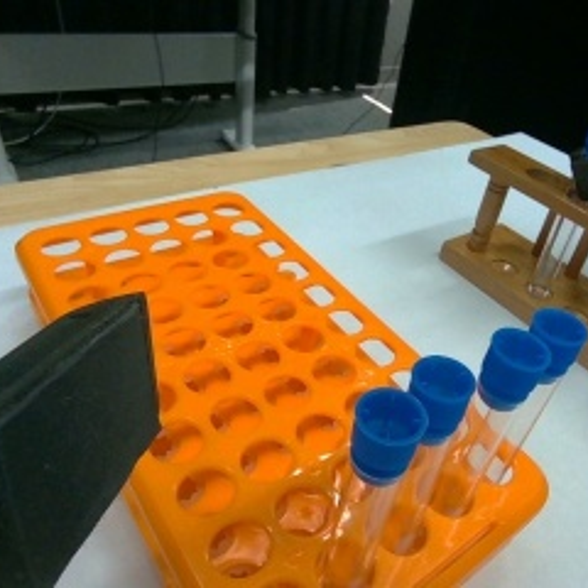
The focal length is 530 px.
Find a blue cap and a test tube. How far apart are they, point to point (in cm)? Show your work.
Blue cap: at (388, 432), depth ~ 12.2 cm
Test tube: at (515, 363), depth ~ 13.7 cm
Offset in the image plane ~ 3.6 cm
Depth offset = 13.7 - 12.2 = 1.5 cm
Straight-line distance = sqrt(offset in the image plane**2 + depth offset**2) = sqrt(3.6**2 + 1.5**2) = 3.9 cm
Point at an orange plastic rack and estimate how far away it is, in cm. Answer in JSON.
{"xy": [268, 341], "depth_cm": 22.8}
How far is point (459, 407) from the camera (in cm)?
12.8
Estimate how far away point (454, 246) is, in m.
0.384
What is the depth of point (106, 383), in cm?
7.5
